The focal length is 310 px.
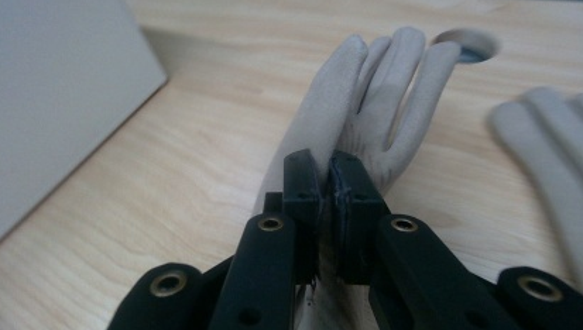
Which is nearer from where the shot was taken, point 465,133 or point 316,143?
point 316,143

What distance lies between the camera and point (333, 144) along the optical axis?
12.6 centimetres

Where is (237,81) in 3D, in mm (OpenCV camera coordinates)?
(-48, -75, 274)

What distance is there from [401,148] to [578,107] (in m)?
0.140

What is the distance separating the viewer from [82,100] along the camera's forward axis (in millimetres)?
227

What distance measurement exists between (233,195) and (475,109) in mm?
177

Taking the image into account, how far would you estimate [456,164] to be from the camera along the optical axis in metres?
0.191

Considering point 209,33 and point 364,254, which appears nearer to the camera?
point 364,254

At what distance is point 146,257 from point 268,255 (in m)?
0.154

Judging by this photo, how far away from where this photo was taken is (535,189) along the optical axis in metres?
0.173

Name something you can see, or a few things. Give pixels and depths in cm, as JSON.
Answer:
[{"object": "white open box", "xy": [54, 85], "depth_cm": 20.7}]

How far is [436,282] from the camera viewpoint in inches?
2.15

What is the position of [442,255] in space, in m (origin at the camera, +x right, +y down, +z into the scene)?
(0.031, 0.018, 0.062)

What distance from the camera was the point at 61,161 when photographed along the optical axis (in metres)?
0.227

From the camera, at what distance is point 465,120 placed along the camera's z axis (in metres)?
0.210

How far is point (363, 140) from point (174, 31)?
0.299 m

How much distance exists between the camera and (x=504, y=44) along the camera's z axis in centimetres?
24.9

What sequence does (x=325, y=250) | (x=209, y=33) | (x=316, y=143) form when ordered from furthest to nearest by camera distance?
1. (x=209, y=33)
2. (x=316, y=143)
3. (x=325, y=250)
